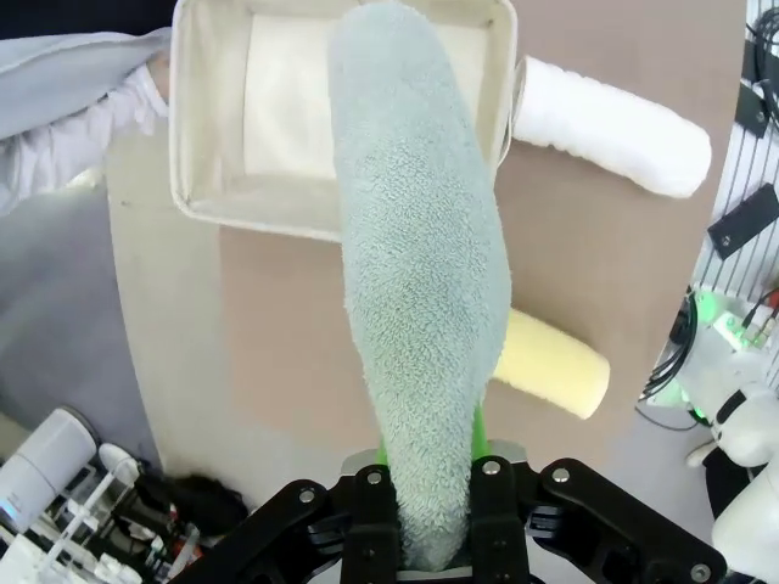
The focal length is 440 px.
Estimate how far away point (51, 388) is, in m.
2.199
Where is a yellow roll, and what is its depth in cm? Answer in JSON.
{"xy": [544, 364], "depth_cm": 46.5}
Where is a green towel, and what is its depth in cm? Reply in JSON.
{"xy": [426, 267], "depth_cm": 12.9}
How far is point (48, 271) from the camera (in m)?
1.763
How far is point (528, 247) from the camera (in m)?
0.480
